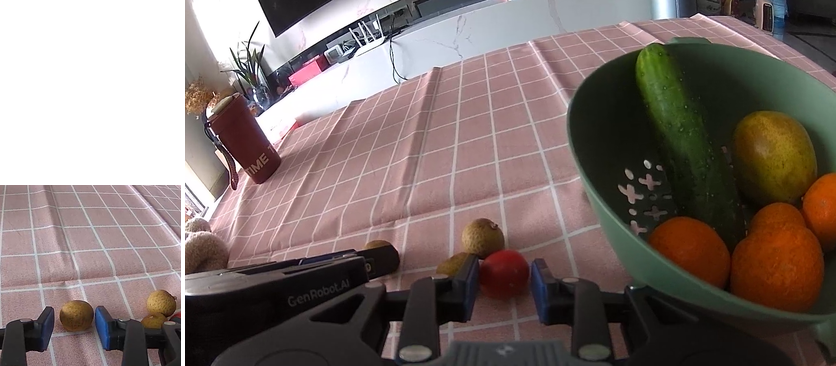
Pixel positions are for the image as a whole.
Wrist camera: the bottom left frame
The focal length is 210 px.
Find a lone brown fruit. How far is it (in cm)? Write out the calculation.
Pixel: (76, 315)
Edge pixels: (76, 299), (76, 331)
Apparent size = 331 - 299 = 32 px
Real size ~ 2.5 cm
Depth = focal length * real size / apparent size = 210 * 2.5 / 32 = 16.4 cm
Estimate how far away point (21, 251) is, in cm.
22.3
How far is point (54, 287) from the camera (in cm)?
19.6
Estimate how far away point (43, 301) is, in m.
0.183
